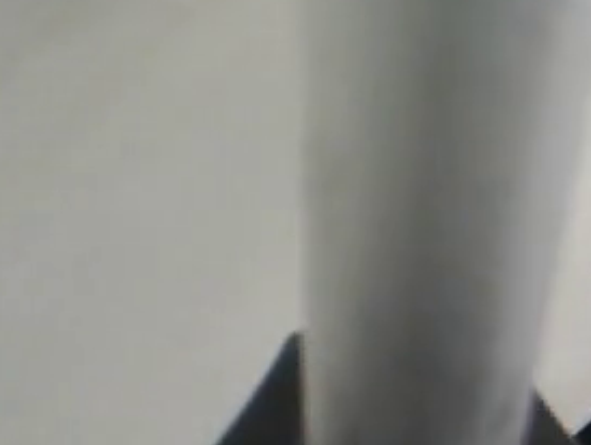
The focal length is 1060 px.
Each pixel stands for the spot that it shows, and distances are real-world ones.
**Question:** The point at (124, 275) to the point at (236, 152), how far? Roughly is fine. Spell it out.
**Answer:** five centimetres

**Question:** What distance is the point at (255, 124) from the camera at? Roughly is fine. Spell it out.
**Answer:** thirty-two centimetres

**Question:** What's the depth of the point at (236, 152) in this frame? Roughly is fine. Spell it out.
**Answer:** thirty-two centimetres

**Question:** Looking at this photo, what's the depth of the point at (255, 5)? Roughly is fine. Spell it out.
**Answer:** thirty-two centimetres

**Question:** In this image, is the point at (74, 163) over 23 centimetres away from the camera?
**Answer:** yes

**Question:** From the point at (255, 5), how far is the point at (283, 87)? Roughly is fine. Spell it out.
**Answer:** three centimetres

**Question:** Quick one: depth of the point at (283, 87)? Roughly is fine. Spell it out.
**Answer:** thirty-two centimetres

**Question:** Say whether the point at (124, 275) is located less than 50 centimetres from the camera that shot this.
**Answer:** yes

